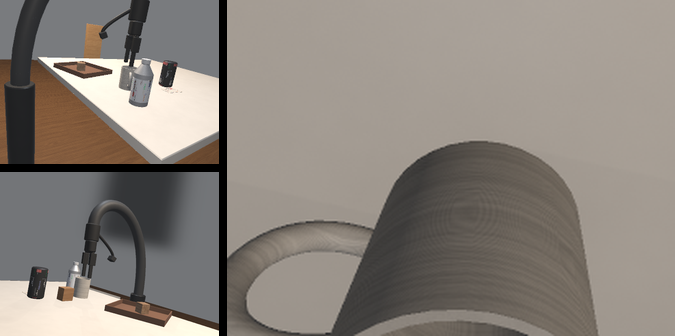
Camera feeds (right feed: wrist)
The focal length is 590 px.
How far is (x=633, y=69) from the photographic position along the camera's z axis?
0.191 metres

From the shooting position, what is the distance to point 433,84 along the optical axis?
20.1 cm

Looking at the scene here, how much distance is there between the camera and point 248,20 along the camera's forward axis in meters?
0.199

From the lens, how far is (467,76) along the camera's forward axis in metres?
0.199

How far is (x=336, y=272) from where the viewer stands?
0.787 feet

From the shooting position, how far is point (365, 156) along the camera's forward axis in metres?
0.216

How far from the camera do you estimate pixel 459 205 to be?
16.9 centimetres
